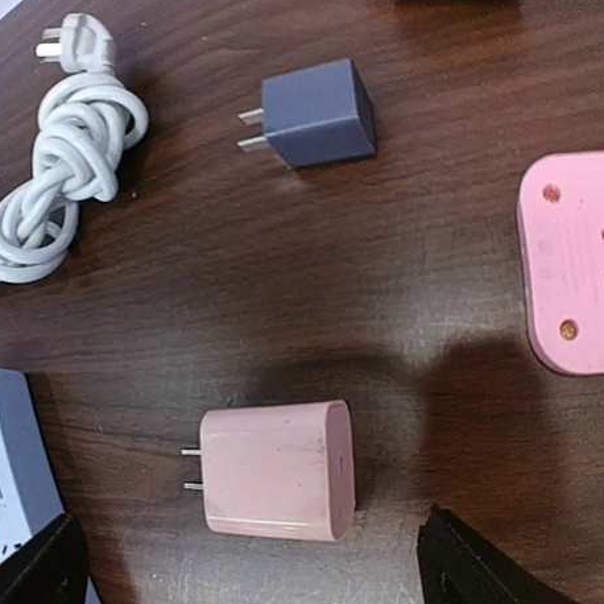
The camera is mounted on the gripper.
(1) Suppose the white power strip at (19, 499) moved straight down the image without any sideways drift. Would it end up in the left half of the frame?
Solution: yes
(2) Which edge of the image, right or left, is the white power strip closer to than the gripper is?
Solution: left
